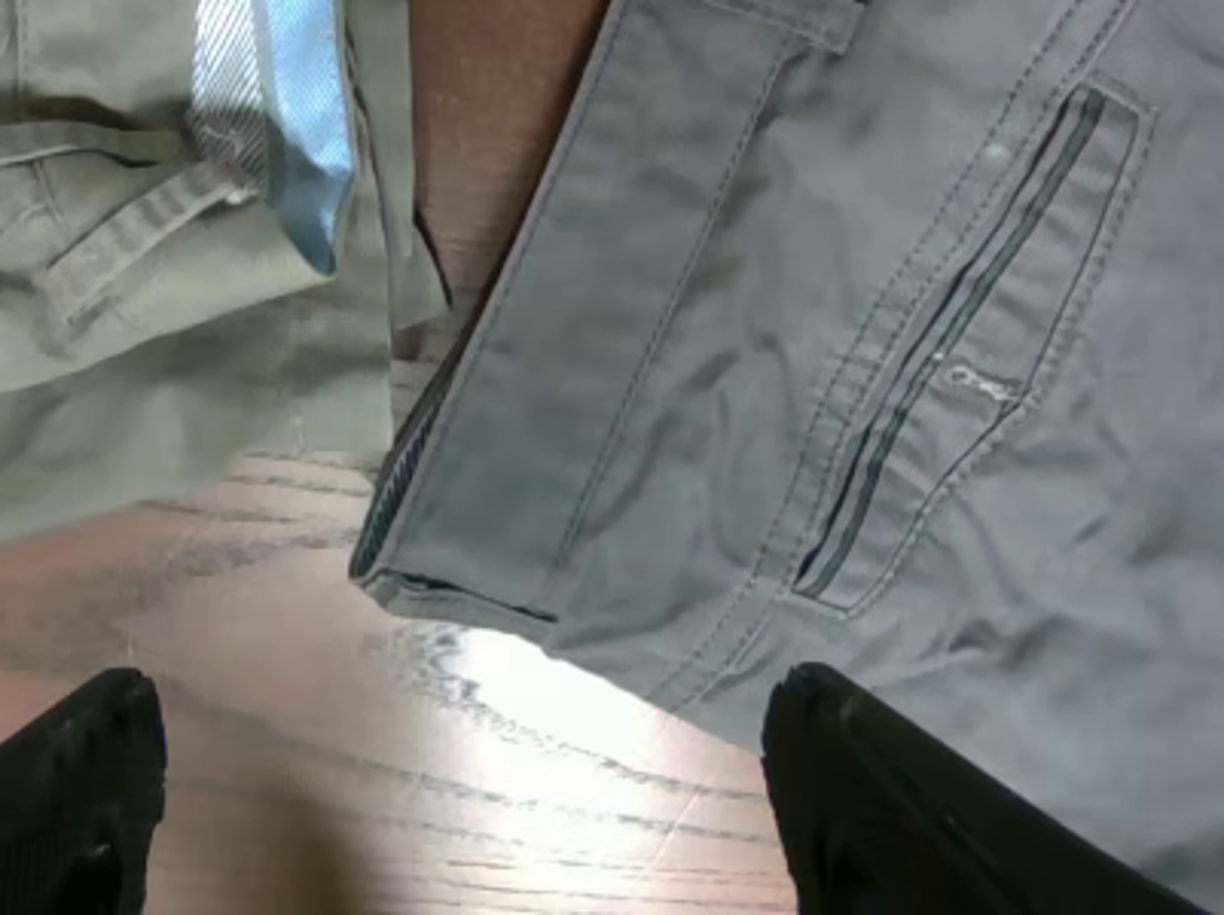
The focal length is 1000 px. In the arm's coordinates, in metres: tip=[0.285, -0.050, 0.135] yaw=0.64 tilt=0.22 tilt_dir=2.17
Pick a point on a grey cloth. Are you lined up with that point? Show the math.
Grey cloth: at (932, 401)
Spot straight below the gripper: (457, 367)
Error right in the picture ≈ 0.116 m
Error up in the picture ≈ -0.007 m
Picture right, in the arm's axes = (cos(yaw), sin(yaw)) = (cos(0.64), sin(0.64)) = (0.802, 0.597)
Picture up, in the arm's axes = (-sin(yaw), cos(yaw)) = (-0.597, 0.802)
Move = error right × picture right + error up × picture up = 0.116 × (0.802, 0.597) + (-0.007) × (-0.597, 0.802) = (0.097, 0.064) m
Target = tip + move = (0.285, -0.050) + (0.097, 0.064) = (0.382, 0.014) m
Distance to move = √(0.097² + 0.064²) = 0.116 m
Lined up (within 0.02 m)? 0.116 ≥ 0.02, so no
